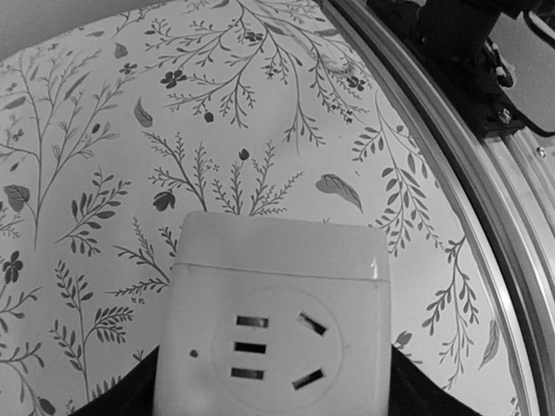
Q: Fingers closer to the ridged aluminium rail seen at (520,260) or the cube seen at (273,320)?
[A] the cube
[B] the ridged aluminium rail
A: A
